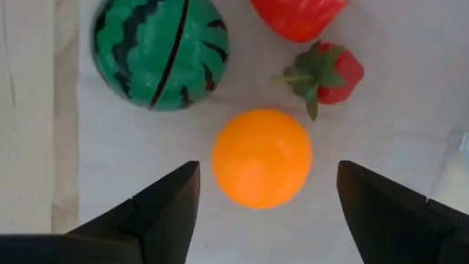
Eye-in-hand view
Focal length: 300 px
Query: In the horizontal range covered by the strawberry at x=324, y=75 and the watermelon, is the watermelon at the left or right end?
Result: Left
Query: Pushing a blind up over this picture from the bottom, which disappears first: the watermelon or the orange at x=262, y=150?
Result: The orange
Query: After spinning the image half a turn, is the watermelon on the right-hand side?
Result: Yes
